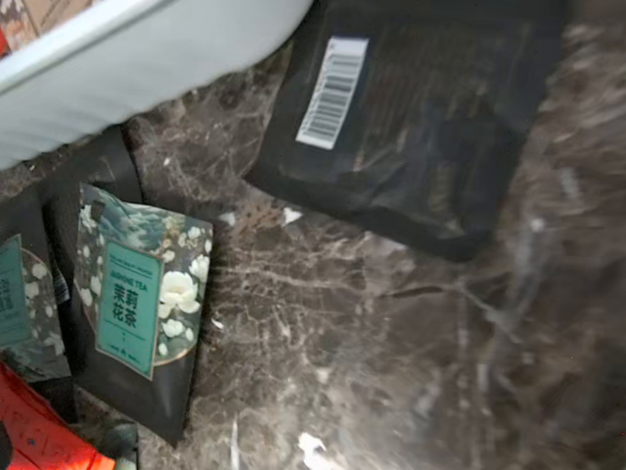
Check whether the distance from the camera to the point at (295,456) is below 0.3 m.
yes
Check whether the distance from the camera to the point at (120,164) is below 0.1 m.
no
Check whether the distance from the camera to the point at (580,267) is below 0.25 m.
yes
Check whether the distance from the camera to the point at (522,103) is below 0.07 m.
no
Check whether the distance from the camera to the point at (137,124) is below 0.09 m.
no
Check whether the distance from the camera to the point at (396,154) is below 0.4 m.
yes
